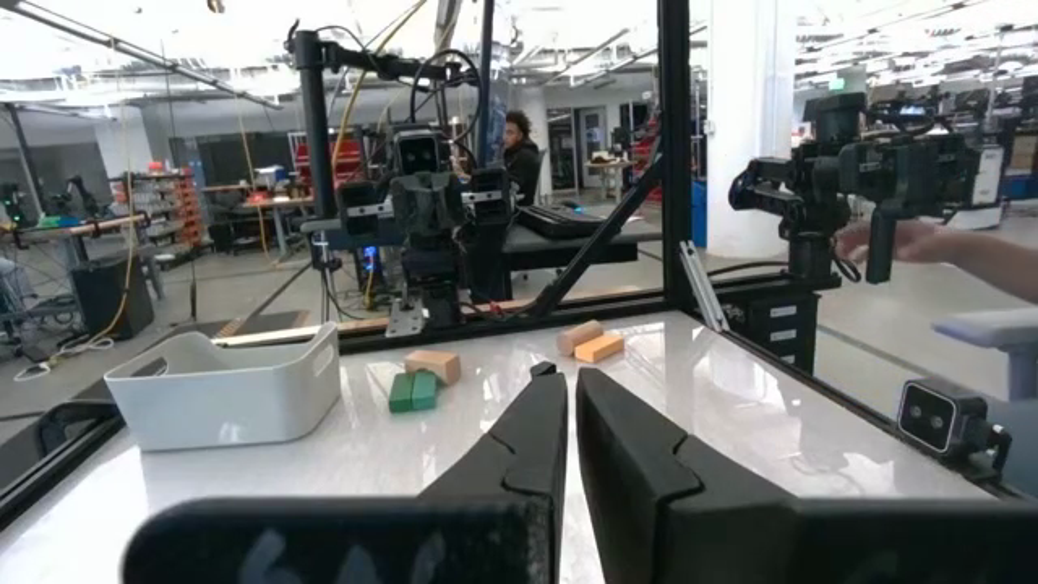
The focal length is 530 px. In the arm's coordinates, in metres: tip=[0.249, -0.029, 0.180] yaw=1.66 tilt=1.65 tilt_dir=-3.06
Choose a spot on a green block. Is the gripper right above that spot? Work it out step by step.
Green block: at (424, 395)
Where the gripper would land: below the image
Gap right in the image: about -0.108 m
Gap up in the image: about 0.316 m
Image right, in the arm's axes = (cos(yaw), sin(yaw)) = (cos(1.66), sin(1.66)) = (-0.089, 0.996)
Image up, in the arm's axes = (-sin(yaw), cos(yaw)) = (-0.996, -0.089)
Move = gap right * image right + gap up * image up = -0.108 * (-0.089, 0.996) + 0.316 * (-0.996, -0.089) = (-0.305, -0.136) m
Target = tip + move = (0.249, -0.029) + (-0.305, -0.136) = (-0.056, -0.165) m
Distance to move = sqrt((-0.305)^2 + (-0.136)^2) = 0.334 m
Lined up (within 0.02 m)? 0.334 >= 0.02, so no
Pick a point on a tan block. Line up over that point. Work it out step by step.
Tan block: at (441, 362)
Where the gripper would land: below the image
Gap right in the image: about -0.097 m
Gap up in the image: about 0.354 m
Image right, in the arm's axes = (cos(yaw), sin(yaw)) = (cos(1.66), sin(1.66)) = (-0.089, 0.996)
Image up, in the arm's axes = (-sin(yaw), cos(yaw)) = (-0.996, -0.089)
Move = gap right * image right + gap up * image up = -0.097 * (-0.089, 0.996) + 0.354 * (-0.996, -0.089) = (-0.344, -0.128) m
Target = tip + move = (0.249, -0.029) + (-0.344, -0.128) = (-0.095, -0.157) m
Distance to move = sqrt((-0.344)^2 + (-0.128)^2) = 0.367 m
Already lined up (within 0.02 m)? 0.367 >= 0.02, so no
